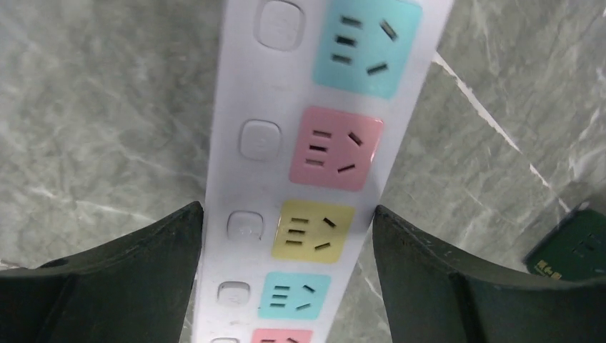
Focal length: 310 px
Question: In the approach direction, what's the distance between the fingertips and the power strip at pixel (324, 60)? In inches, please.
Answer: 0.8 in

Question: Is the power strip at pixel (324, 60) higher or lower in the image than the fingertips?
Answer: higher

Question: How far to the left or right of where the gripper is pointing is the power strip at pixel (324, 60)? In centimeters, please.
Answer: 1.4 cm to the right

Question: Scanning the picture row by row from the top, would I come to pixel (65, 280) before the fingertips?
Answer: no

